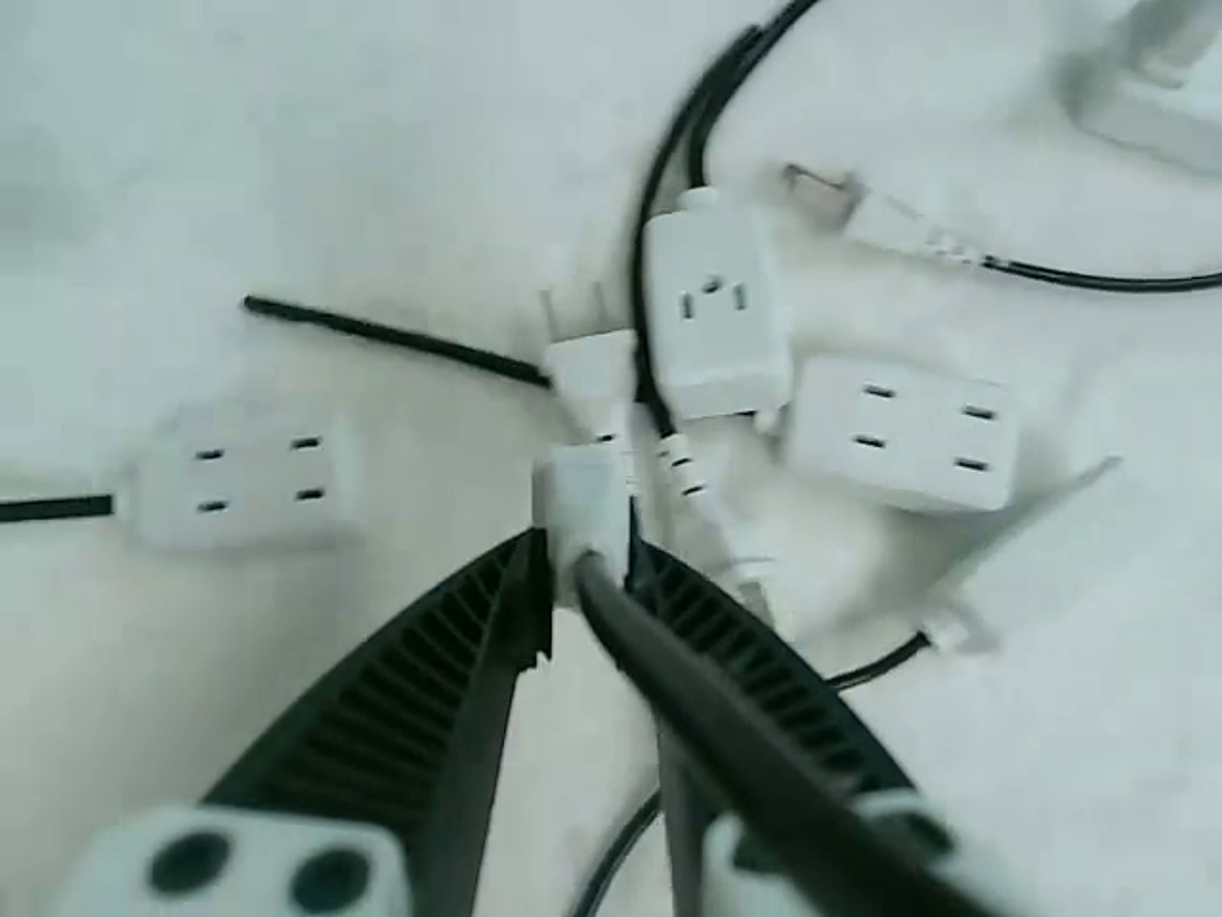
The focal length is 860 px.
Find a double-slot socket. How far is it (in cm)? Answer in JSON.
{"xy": [919, 432], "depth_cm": 19.4}
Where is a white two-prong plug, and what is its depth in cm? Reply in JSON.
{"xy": [581, 501], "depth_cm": 13.3}
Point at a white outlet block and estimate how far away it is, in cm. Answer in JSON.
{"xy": [716, 316], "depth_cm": 19.7}
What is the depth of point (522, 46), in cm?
25.0
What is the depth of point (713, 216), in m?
0.208
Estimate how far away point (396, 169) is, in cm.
24.0
